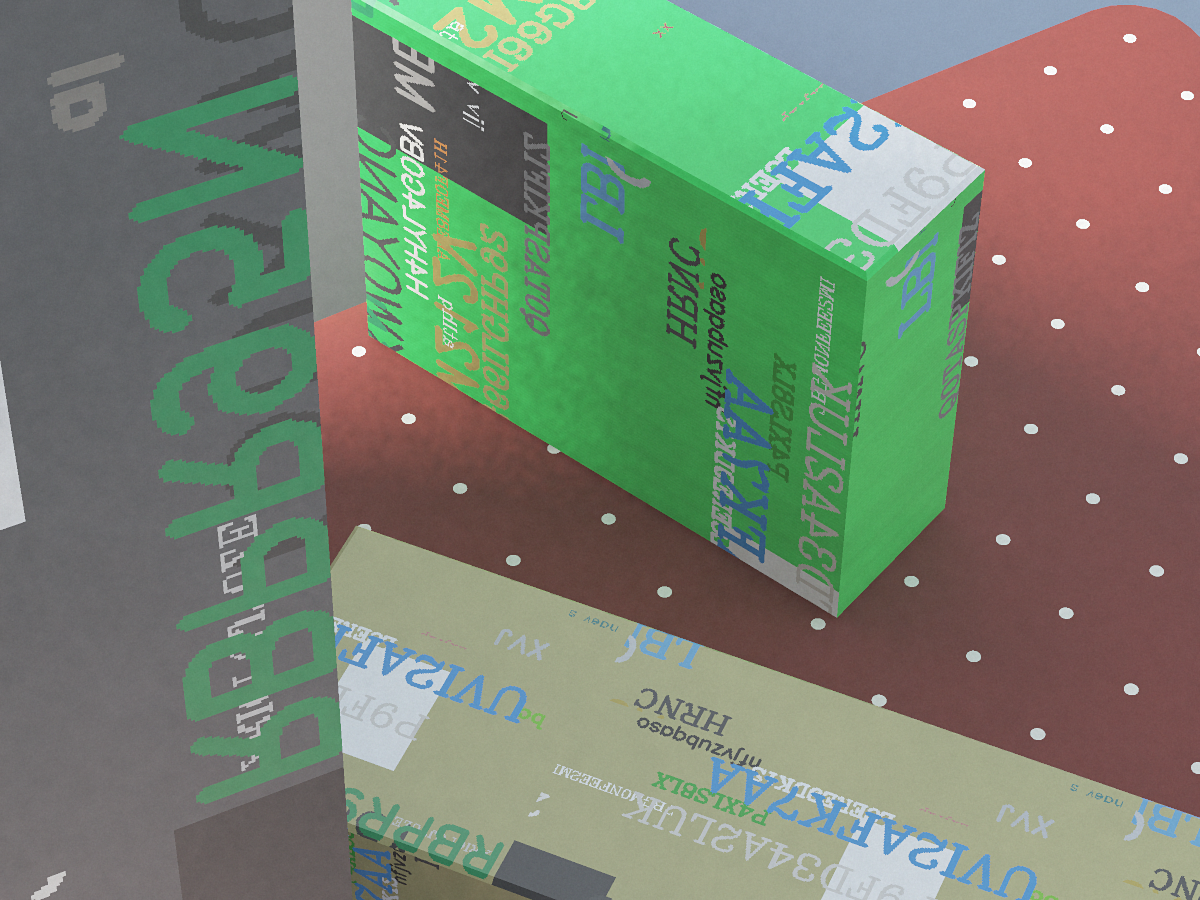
Query: Distance from camera: which is greater, the spot at (827, 78) or the spot at (649, 280)?
(1) the spot at (827, 78)
(2) the spot at (649, 280)
Result: (1)
Query: Distance from camera: which is greater, the spot at (973, 587) or the spot at (281, 7)?
(1) the spot at (281, 7)
(2) the spot at (973, 587)
Result: (2)
Query: i need the depth for the box seen at (673, 267)
(1) 5604 millimetres
(2) 2574 millimetres
(3) 543 millimetres
(4) 1183 millimetres
Result: (3)
Query: What's the distance from my viewpoint to the spot at (357, 839)?
(1) 501 millimetres
(2) 242 millimetres
Result: (1)
Query: Quick one: depth of the spot at (534, 233)?
(1) 561 millimetres
(2) 388 millimetres
Result: (1)
